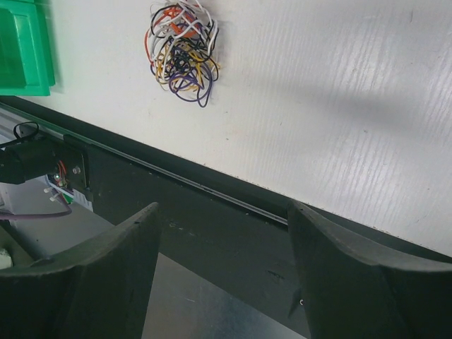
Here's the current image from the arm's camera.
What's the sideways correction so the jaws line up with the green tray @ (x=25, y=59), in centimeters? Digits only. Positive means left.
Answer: +27.9
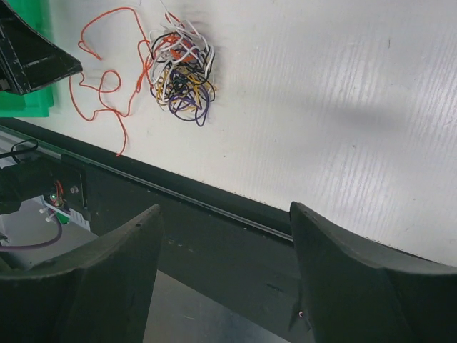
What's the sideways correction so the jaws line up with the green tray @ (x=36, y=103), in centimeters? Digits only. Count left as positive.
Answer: +28.6
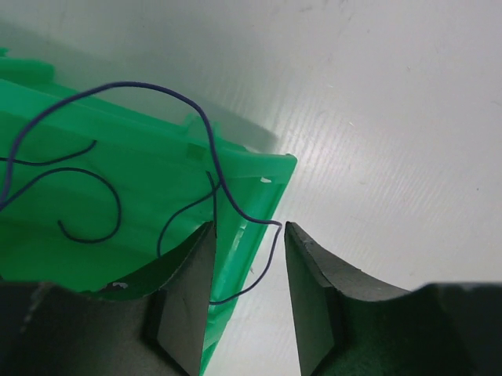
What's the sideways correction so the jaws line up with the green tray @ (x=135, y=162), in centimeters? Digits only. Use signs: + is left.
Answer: +7.2
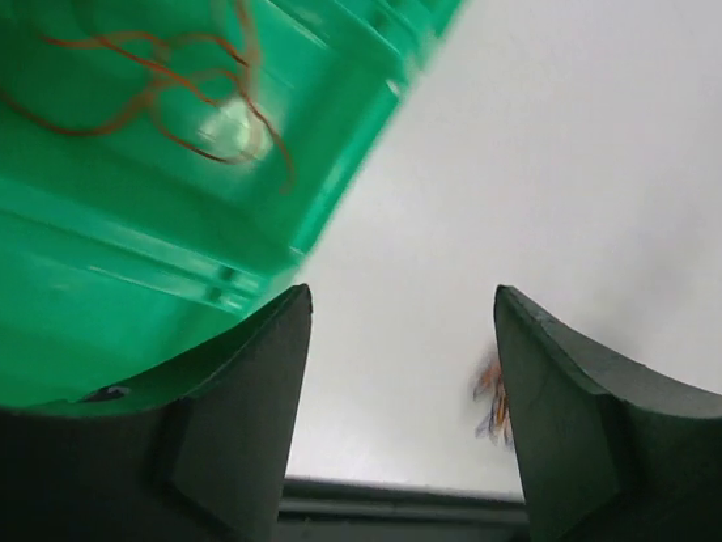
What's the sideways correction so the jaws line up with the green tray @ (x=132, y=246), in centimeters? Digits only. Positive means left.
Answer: +9.2
